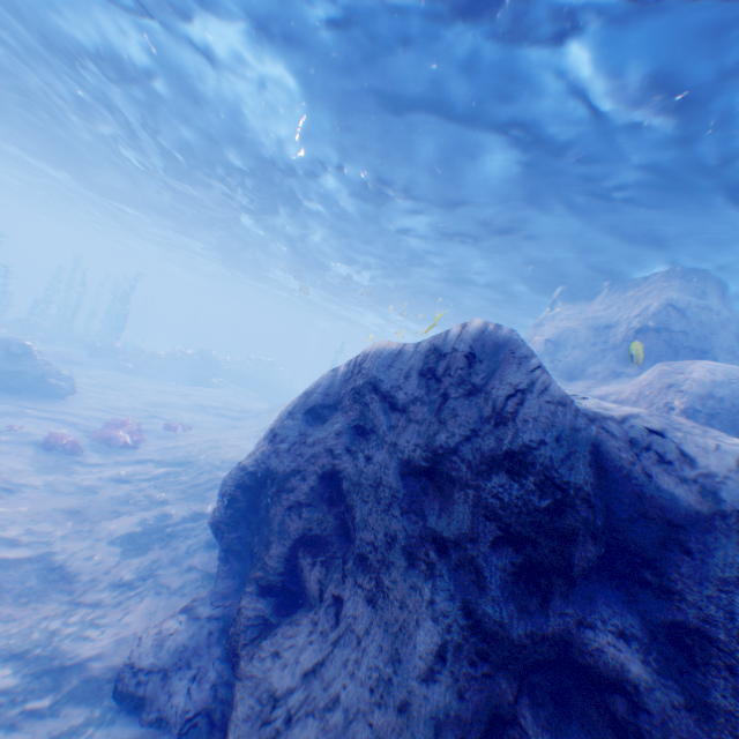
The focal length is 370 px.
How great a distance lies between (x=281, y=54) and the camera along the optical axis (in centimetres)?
918

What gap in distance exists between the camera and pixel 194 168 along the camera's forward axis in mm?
17703

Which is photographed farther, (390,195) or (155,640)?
(390,195)

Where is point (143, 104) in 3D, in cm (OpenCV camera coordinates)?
(-835, -980, 1366)

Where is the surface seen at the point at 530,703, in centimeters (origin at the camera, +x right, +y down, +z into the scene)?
(150, 310, 343)

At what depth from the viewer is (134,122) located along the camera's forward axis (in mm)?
15328

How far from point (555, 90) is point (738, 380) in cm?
684

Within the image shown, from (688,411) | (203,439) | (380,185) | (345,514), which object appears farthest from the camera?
(203,439)

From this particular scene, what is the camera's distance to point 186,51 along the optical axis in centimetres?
1020

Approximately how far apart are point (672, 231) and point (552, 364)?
4883 millimetres

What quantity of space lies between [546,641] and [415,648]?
1230 mm

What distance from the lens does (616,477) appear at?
11.8 ft

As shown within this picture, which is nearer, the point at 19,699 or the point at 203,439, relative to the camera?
the point at 19,699

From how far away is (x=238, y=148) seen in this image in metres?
14.4

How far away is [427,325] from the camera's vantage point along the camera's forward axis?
34.6 metres

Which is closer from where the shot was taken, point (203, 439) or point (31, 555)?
point (31, 555)

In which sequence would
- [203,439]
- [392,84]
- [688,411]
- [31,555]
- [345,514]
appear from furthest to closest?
[203,439], [392,84], [31,555], [688,411], [345,514]

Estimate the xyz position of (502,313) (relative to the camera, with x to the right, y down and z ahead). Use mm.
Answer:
(8443, -3545, 23391)

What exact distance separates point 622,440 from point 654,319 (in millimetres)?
9490

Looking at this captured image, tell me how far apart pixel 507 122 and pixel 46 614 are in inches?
543

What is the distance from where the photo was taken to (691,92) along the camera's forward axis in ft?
22.2

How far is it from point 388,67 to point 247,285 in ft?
146

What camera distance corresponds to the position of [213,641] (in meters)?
5.73
